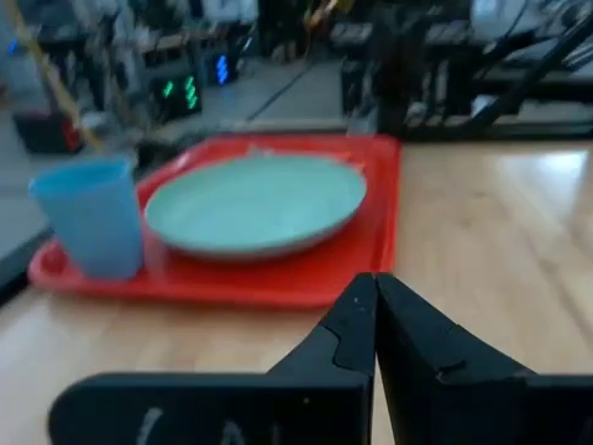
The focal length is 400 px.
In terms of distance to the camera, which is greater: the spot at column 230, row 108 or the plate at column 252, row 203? the spot at column 230, row 108
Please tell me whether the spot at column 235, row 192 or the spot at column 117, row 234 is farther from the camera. the spot at column 235, row 192
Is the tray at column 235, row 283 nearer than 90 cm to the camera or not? yes
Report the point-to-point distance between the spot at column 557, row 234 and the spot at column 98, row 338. approximately 43 cm
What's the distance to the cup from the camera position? approximately 36 cm
